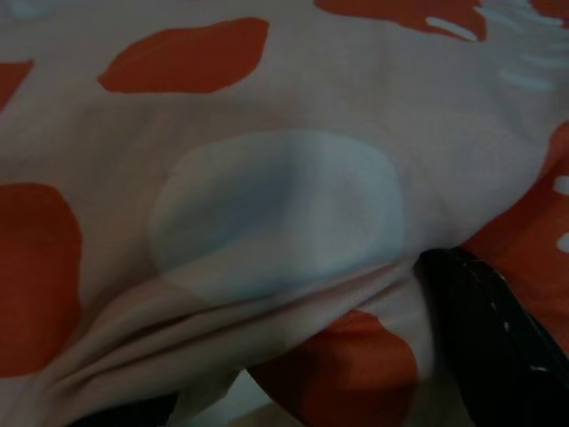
In this image, the spot at pixel <408, 20> is behind the spot at pixel <372, 143> by roughly 2.7 cm.
The vector from the spot at pixel <484, 277> to the spot at pixel <408, 20> has a length of 7.4 cm.
The depth of the spot at pixel <330, 78> is 8.5 cm.
From where the picture was taken, the spot at pixel <166, 207> is about 6.9 cm away.
From the viewpoint of this photo, the spot at pixel <359, 108> is 8.1 cm away.
The 3D distance between the spot at pixel <66, 317> and the spot at pixel <166, 207> comes to 3.0 cm.
The real-world distance between the spot at pixel <372, 143> and the spot at pixel <330, 78> is approximately 2.1 cm.
The distance between the lens and the spot at pixel <484, 277> is 7.8 cm.
